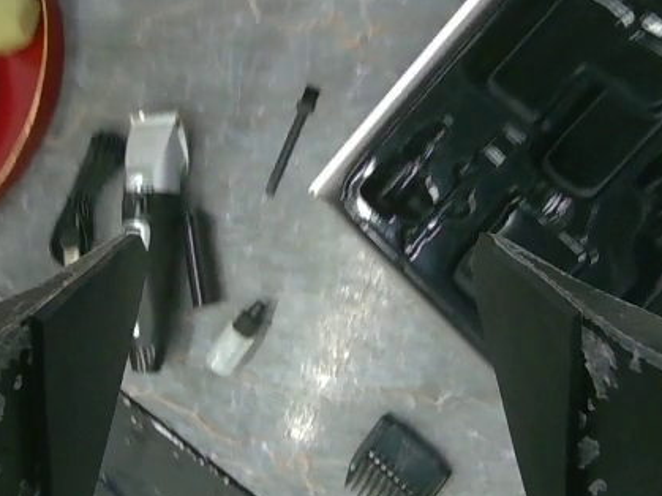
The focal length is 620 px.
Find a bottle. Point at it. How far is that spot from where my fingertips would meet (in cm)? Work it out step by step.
Where the fingertips would meet: at (308, 250), depth ~ 14.9 cm
Bottle: at (233, 345), depth ~ 40.4 cm
Ahead = object depth - fingertip depth = 40.4 - 14.9 = 25.5 cm
Right of the fingertips ~ -5.3 cm
Down from the fingertips ~ 9.8 cm
Distance = sqrt(ahead**2 + right**2 + down**2) = sqrt(25.5**2 + (-5.3)**2 + 9.8**2) = 27.8 cm
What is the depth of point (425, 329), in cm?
37.1
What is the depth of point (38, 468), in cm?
9.4
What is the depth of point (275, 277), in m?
0.416
